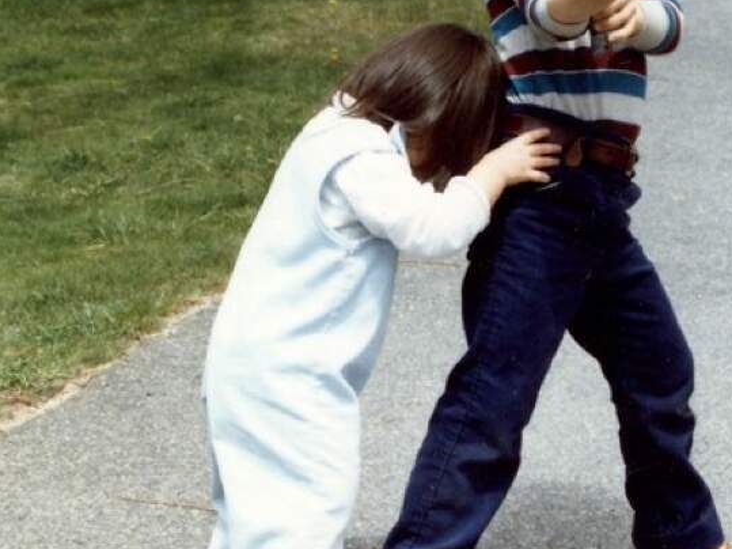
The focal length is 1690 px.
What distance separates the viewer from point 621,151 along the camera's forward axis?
2.93 m

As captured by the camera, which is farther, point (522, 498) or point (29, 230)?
point (29, 230)

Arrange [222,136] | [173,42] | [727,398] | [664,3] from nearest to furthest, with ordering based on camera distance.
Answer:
[664,3] → [727,398] → [222,136] → [173,42]

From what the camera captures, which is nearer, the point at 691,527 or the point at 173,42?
the point at 691,527

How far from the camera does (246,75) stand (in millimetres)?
9363

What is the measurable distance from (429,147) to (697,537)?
3.04 ft

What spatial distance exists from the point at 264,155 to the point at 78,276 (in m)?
2.05

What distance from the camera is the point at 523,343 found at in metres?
2.93

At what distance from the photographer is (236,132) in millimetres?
8199

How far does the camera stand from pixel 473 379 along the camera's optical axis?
294cm

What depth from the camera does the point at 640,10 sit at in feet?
8.82

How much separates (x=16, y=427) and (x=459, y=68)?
1780 millimetres

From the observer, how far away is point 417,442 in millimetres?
4167

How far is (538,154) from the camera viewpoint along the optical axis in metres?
2.86

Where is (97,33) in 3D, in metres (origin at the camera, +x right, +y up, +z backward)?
(-1.70, 1.53, -10.77)

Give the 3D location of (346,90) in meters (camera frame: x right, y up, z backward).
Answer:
(-0.03, 0.32, -2.92)

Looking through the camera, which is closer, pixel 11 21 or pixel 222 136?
pixel 222 136

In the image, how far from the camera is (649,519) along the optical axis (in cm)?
323

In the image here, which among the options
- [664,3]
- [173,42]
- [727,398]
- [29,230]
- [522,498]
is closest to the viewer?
[664,3]

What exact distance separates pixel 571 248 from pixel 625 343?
0.81ft

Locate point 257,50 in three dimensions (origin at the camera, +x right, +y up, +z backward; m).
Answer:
(-0.63, 1.31, -9.90)

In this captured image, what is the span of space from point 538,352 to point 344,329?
1.13ft

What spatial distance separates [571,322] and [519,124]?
404mm
